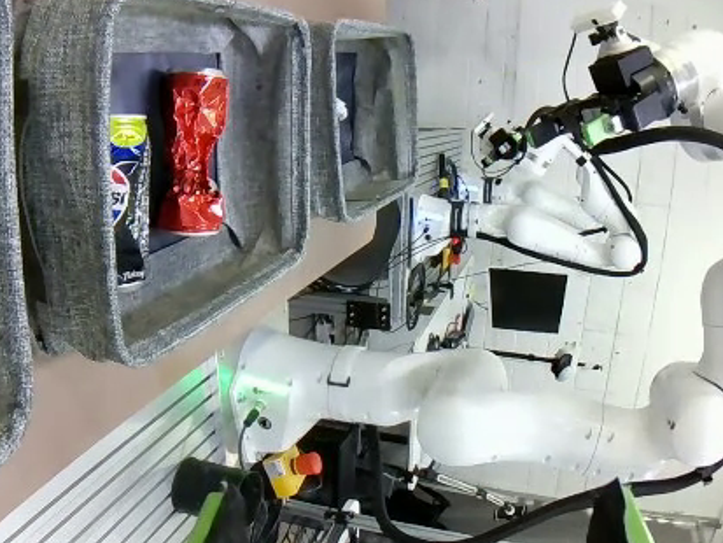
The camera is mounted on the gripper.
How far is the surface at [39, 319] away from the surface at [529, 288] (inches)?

Approximately 97.5 in

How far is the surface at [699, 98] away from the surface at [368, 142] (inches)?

Approximately 18.0 in

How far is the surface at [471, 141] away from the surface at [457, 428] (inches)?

Approximately 85.5 in

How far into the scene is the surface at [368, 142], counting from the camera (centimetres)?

Approximately 90.3 cm

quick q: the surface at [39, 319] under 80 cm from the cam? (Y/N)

Y

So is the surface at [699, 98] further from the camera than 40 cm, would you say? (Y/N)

Y

